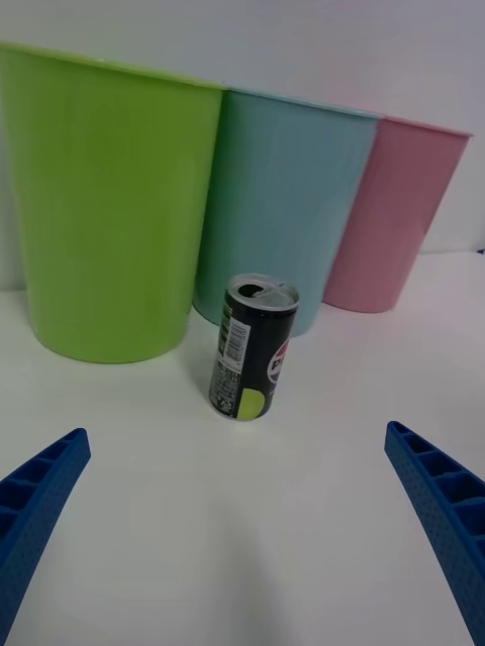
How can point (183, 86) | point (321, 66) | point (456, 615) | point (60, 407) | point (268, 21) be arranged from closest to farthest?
point (456, 615) → point (183, 86) → point (60, 407) → point (268, 21) → point (321, 66)

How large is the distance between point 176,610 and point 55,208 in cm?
25.1

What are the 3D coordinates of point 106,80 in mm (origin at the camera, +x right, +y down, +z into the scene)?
(-78, -142, 228)

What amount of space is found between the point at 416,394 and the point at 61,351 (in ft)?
1.064

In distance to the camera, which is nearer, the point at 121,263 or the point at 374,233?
the point at 121,263

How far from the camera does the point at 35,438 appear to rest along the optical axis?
26.3 cm

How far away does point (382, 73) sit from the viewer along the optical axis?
1.685 feet

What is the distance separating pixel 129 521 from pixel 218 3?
17.81 inches

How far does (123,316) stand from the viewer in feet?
1.053

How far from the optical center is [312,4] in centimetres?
42.4

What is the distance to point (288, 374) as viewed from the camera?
1.220 ft

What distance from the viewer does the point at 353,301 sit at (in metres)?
0.508

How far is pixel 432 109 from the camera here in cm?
59.3

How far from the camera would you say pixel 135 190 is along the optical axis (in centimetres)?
27.0

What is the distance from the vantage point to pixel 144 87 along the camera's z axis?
0.773 ft

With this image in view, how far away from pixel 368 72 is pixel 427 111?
145mm

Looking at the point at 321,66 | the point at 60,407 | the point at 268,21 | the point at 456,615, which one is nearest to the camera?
the point at 456,615

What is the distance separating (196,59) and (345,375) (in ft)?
1.146

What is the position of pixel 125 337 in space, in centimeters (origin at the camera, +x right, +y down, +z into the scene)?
(-9.6, 1.0, 33.2)

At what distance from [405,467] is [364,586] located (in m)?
0.114

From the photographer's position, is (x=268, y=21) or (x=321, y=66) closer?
(x=268, y=21)

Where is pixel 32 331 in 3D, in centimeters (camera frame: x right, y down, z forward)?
(-19.3, 0.6, 36.6)

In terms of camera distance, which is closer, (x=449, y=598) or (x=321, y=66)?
(x=449, y=598)
